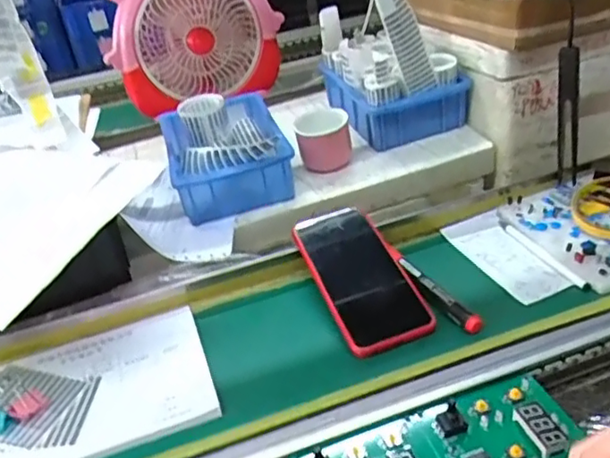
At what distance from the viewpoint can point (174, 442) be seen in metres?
0.45

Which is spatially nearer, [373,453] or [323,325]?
[373,453]

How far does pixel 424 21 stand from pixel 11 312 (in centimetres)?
52.1

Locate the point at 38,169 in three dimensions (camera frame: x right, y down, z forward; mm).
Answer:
(-269, -60, 614)

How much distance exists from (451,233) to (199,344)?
0.28 m

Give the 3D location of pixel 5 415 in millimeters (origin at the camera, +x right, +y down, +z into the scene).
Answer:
(-236, 147, 481)

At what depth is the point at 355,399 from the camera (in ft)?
1.53

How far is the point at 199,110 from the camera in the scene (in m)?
0.69

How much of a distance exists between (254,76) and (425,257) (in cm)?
47.1

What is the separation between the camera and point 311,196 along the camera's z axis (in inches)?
26.27

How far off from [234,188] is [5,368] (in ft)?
0.89

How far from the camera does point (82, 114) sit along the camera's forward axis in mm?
722

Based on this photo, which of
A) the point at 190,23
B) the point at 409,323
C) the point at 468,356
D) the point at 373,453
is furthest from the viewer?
the point at 190,23

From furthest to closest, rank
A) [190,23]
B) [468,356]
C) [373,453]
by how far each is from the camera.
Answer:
[190,23] → [468,356] → [373,453]

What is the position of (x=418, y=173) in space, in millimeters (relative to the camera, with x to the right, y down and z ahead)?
(123, -61, 665)

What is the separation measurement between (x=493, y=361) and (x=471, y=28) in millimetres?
340

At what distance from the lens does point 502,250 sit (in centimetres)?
59.5

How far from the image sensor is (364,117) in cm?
71.0

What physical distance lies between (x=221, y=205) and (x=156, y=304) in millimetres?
129

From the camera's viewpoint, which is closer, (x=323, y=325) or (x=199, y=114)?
(x=323, y=325)

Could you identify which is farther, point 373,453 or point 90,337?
point 90,337

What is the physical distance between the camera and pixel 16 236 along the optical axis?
516 mm

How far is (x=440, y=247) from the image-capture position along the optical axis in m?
0.61
